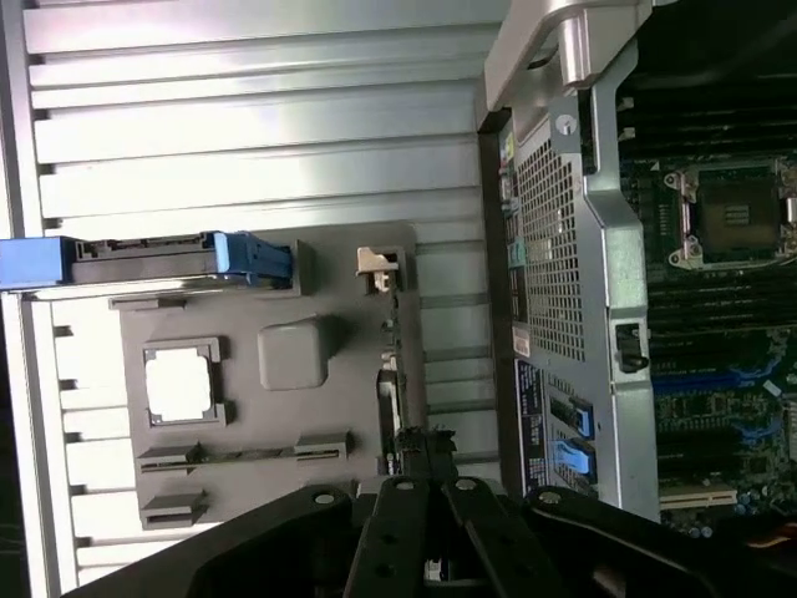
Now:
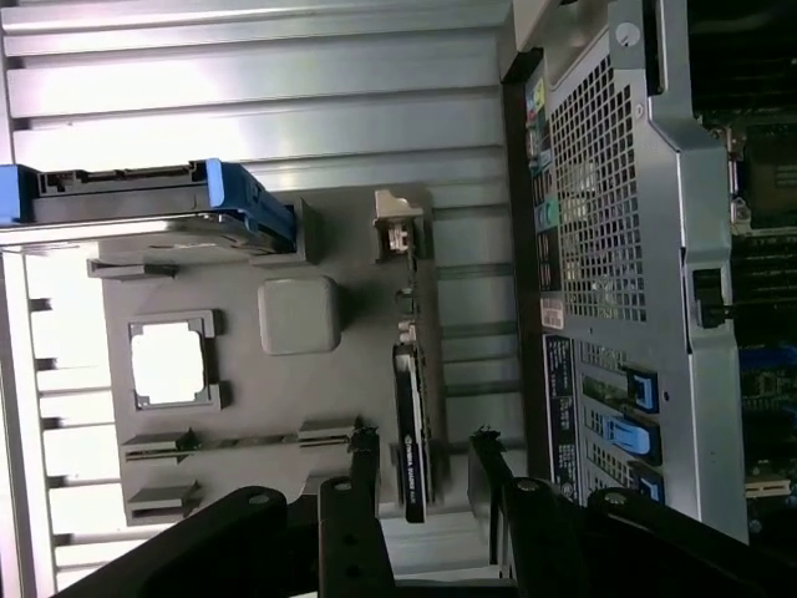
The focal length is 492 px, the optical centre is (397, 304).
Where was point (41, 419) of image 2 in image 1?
[65, 433]
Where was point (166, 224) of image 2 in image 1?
[181, 283]
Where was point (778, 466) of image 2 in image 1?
[729, 477]
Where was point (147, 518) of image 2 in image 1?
[160, 523]
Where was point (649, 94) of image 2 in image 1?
[584, 173]
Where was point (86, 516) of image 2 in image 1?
[104, 521]
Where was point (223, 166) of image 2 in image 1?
[228, 238]
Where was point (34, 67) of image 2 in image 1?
[59, 118]
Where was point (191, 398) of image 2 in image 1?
[199, 415]
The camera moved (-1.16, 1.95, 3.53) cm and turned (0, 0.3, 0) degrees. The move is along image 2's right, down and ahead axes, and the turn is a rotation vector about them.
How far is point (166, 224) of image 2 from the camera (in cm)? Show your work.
In image 1: (181, 283)
Lens distortion: small
Corrected for the turn = (181, 283) rotated by (0, -0.3, 0) degrees = (178, 283)
Shift in y = 283 - 224 = 59 px
Pixels from centre = 283 - 304 = -21 px
Depth = (focal length * move down - pixels from centre * move ahead) / shift = (492 * 1.95 - (-21) * 3.53) / 59 = (959.4 - (-74.13)) / 59 = 1033.53 / 59 = 17.5 cm
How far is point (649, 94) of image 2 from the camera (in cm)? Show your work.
In image 1: (584, 173)
Lens distortion: small
Corrected for the turn = (584, 173) rotated by (0, -0.3, 0) degrees = (581, 173)
Shift in y = 173 - 94 = 79 px
Pixels from centre = 173 - 304 = -131 px
Depth = (focal length * move down - pixels from centre * move ahead) / shift = (492 * 1.95 - (-131) * 3.53) / 79 = (959.4 - (-462.43)) / 79 = 1421.83 / 79 = 18.0 cm
